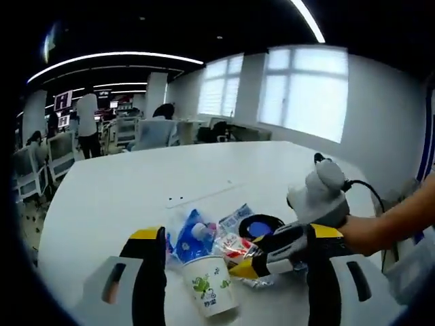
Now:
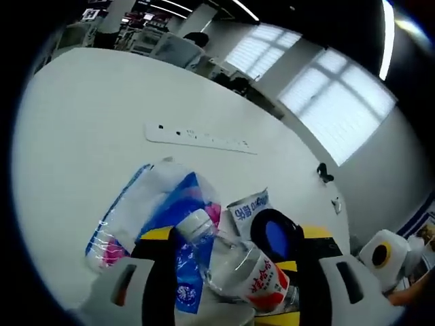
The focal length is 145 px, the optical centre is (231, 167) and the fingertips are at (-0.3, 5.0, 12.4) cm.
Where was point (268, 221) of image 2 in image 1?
[252, 222]
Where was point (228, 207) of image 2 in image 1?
[219, 222]
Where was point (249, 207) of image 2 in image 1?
[233, 218]
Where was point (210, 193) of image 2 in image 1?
[208, 217]
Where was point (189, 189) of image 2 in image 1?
[193, 218]
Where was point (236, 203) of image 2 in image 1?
[224, 219]
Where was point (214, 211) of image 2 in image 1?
[212, 227]
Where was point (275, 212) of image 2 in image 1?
[259, 216]
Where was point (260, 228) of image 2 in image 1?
[244, 227]
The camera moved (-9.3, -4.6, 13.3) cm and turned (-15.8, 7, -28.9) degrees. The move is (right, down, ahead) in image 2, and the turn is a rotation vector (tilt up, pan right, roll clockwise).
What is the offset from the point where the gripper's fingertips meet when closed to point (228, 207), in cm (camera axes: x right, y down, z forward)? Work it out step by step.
Same point in image 1: (219, 222)
Lens distortion: too large to triangulate
Estimated depth ≈ 17.9 cm
Right of the camera ≈ -0.5 cm
Down from the camera ≈ 5.1 cm
Offset = (right, down, depth) - fingertips = (-0.5, 5.1, 17.9) - (-0.3, 5.0, 12.4) = (-0.2, 0.1, 5.5) cm
Between the fingers? no
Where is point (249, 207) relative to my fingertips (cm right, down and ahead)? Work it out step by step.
Same point in image 1: (233, 218)
Lens distortion: too large to triangulate
Estimated depth ≈ 19.9 cm
Right of the camera ≈ 2.6 cm
Down from the camera ≈ 5.7 cm
Offset = (right, down, depth) - fingertips = (2.6, 5.7, 19.9) - (-0.3, 5.0, 12.4) = (2.9, 0.7, 7.5) cm
Between the fingers? no
